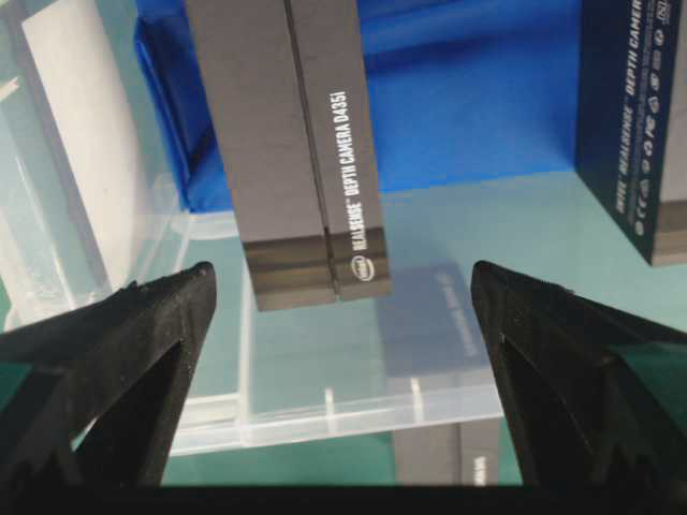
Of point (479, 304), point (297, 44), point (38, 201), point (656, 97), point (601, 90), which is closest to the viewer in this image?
point (479, 304)

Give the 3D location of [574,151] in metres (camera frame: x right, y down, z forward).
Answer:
(0.119, -0.050, 0.336)

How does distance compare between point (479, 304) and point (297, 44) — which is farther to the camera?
point (297, 44)

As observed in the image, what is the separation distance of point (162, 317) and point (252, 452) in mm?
352

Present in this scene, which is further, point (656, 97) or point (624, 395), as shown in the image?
point (656, 97)

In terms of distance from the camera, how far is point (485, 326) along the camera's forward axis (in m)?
0.162

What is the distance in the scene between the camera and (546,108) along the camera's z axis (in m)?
0.324

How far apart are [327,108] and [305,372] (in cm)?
9.6

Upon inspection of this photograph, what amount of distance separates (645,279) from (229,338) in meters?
0.174

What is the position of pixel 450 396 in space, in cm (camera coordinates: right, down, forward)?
(4.0, 4.9, 23.4)

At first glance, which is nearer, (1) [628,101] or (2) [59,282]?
(2) [59,282]

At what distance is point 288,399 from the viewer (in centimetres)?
24.2

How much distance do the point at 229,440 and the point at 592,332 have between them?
15.4 cm

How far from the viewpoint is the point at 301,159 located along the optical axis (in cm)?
23.6

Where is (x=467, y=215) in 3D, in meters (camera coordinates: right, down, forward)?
(0.067, -0.019, 0.341)

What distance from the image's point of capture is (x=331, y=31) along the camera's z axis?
0.215 meters

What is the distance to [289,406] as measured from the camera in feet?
0.785

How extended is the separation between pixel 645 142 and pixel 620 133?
23 mm

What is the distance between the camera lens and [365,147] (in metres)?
0.235

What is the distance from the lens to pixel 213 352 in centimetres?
26.9

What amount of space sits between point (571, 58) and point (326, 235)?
0.495ft

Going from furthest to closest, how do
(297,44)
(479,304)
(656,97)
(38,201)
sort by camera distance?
(656,97) → (297,44) → (38,201) → (479,304)

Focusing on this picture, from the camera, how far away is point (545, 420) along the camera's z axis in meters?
0.132
